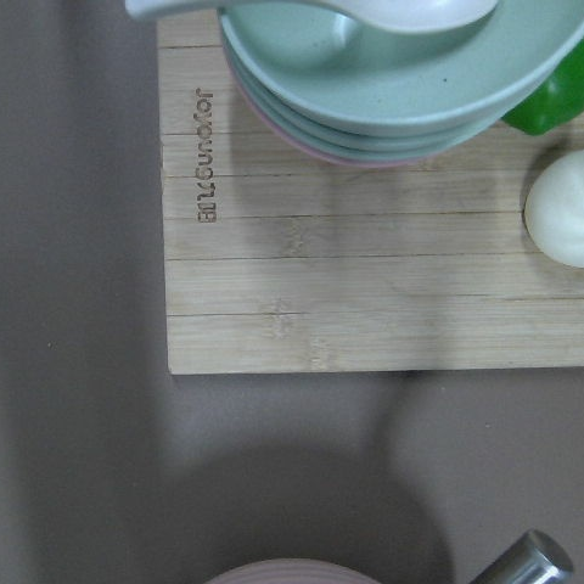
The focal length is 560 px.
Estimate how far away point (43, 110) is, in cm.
31.7
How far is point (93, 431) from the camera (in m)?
0.332
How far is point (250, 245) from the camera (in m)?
0.312
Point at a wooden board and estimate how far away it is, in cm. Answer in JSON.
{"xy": [324, 268], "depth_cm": 31.2}
